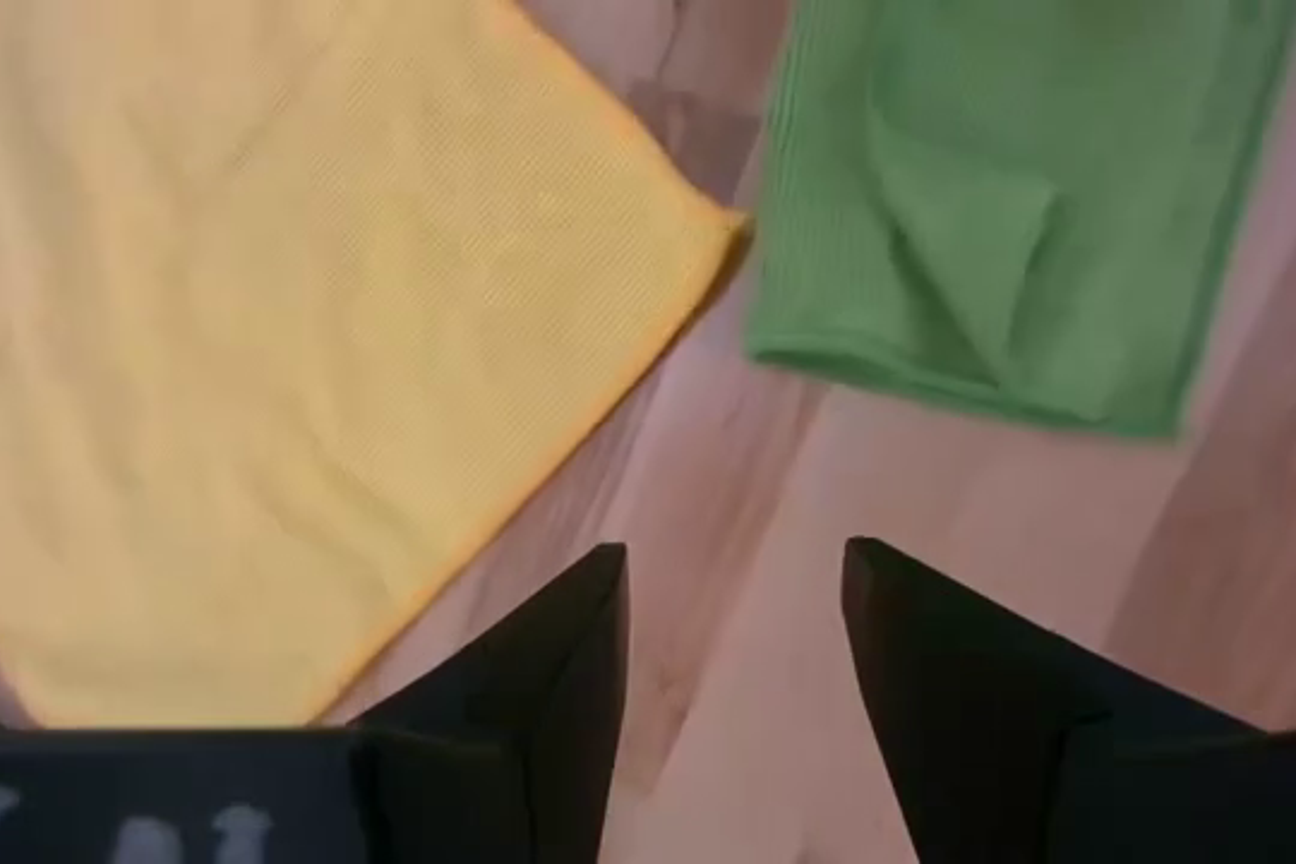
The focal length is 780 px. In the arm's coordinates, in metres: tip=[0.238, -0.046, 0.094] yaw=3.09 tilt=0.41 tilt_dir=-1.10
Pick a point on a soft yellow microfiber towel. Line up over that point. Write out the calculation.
Soft yellow microfiber towel: at (303, 253)
Going straight down, the gripper lands at: (782, 511)
Offset right in the image ≈ -0.149 m
Offset up in the image ≈ 0.079 m
Image right, in the arm's axes = (cos(yaw), sin(yaw)) = (cos(3.09), sin(3.09)) = (-0.999, 0.052)
Image up, in the arm's axes = (-sin(yaw), cos(yaw)) = (-0.052, -0.999)
Move = offset right * image right + offset up * image up = -0.149 * (-0.999, 0.052) + 0.079 * (-0.052, -0.999) = (0.145, -0.087) m
Goal = tip + move = (0.238, -0.046) + (0.145, -0.087) = (0.383, -0.133) m
Length of the move = sqrt(0.145^2 + (-0.087)^2) = 0.169 m
Lined up to begin with (within 0.02 m)? 0.169 >= 0.02, so no
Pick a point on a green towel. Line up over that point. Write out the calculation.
Green towel: at (1018, 135)
Going straight down, the gripper lands at: (782, 511)
Offset right in the image ≈ 0.060 m
Offset up in the image ≈ 0.096 m
Image right, in the arm's axes = (cos(yaw), sin(yaw)) = (cos(3.09), sin(3.09)) = (-0.999, 0.052)
Image up, in the arm's axes = (-sin(yaw), cos(yaw)) = (-0.052, -0.999)
Move = offset right * image right + offset up * image up = 0.060 * (-0.999, 0.052) + 0.096 * (-0.052, -0.999) = (-0.065, -0.093) m
Goal = tip + move = (0.238, -0.046) + (-0.065, -0.093) = (0.173, -0.139) m
Length of the move = sqrt((-0.065)^2 + (-0.093)^2) = 0.113 m
Lined up to begin with (within 0.02 m)? 0.113 >= 0.02, so no
